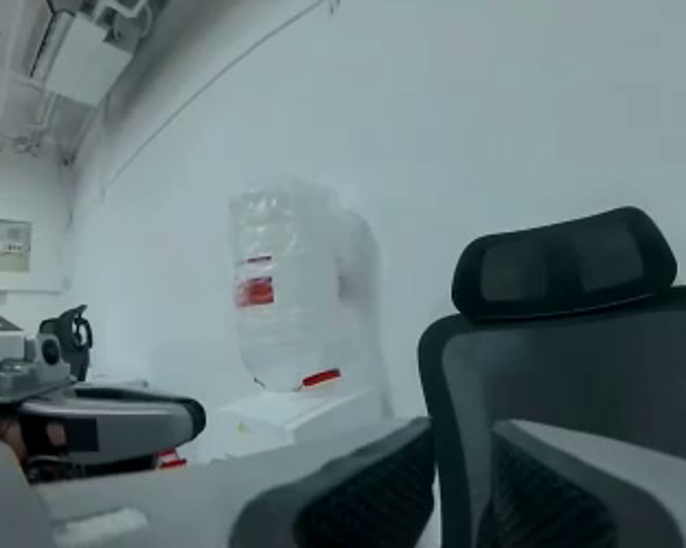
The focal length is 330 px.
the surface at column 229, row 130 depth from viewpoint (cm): 136.4
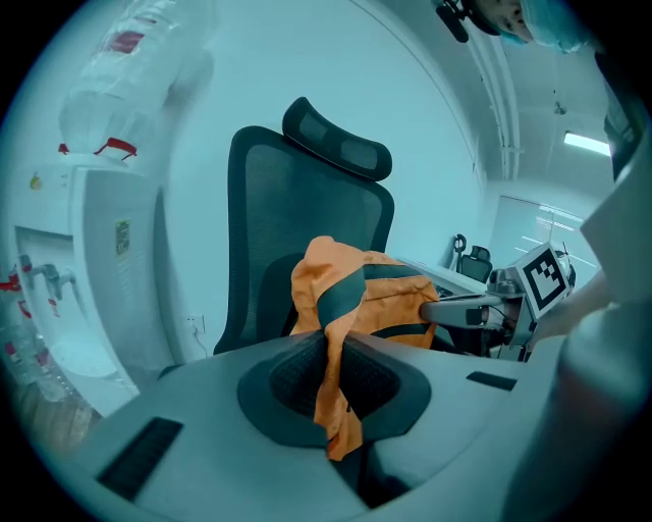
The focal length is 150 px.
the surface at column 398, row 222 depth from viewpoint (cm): 81.9
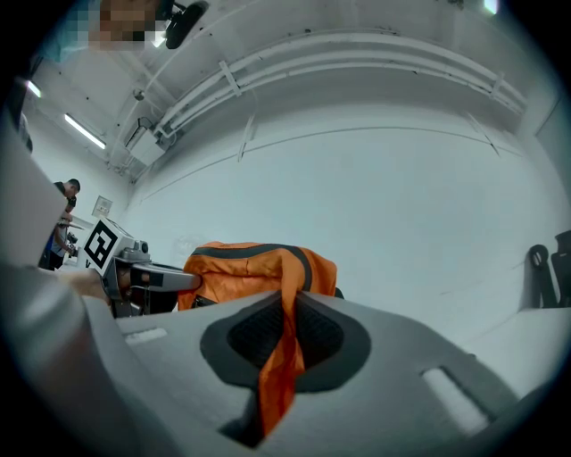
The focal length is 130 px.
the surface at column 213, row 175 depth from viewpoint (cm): 112.7
